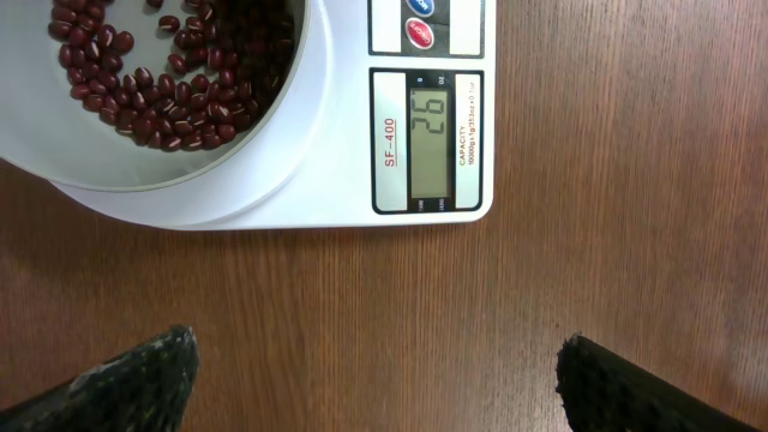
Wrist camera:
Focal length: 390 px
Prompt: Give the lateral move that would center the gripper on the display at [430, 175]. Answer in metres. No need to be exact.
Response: 0.02 m to the right, roughly.

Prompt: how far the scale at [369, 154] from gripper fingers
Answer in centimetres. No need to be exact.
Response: 11 cm in a straight line.

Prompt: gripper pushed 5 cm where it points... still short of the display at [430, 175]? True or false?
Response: true

